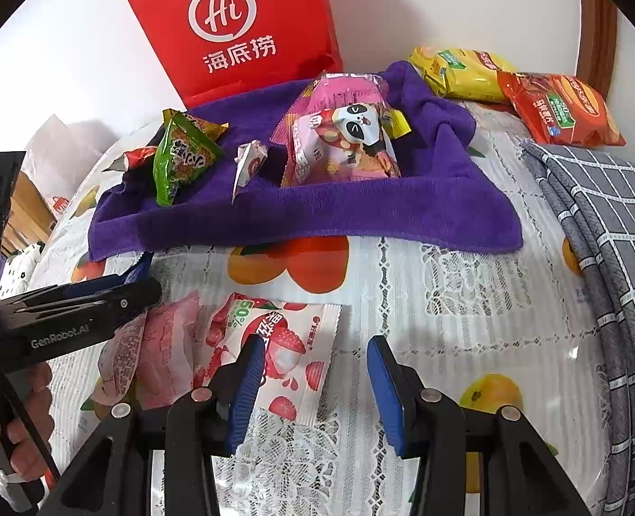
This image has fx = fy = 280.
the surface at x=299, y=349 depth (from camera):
14.1 centimetres
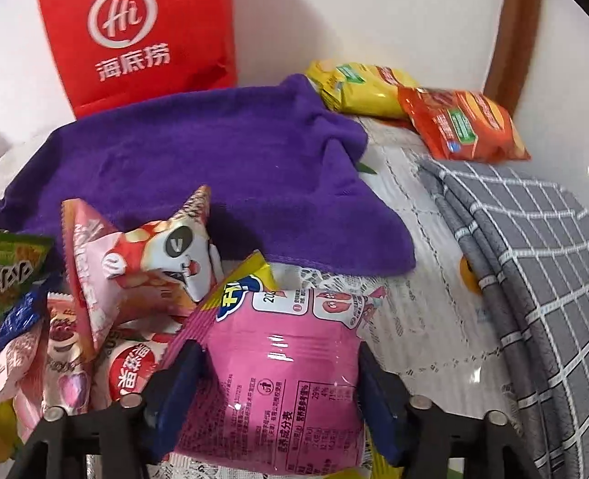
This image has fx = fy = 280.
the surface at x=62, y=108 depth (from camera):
33.4 centimetres
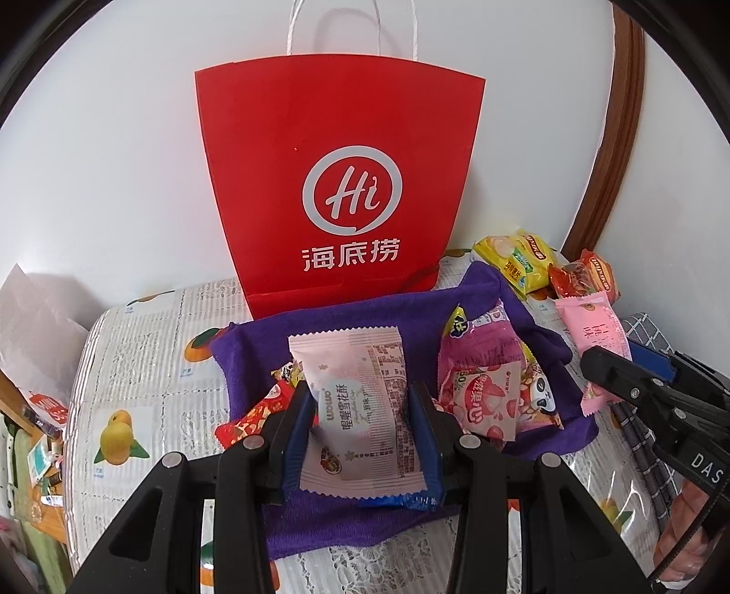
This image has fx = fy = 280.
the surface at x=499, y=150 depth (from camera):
33.5 centimetres
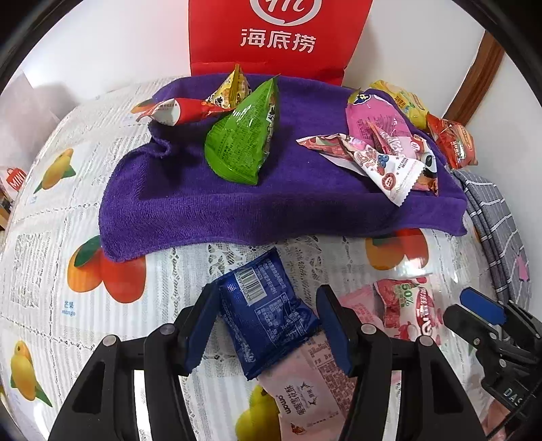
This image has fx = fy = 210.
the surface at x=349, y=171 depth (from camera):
18.6 centimetres
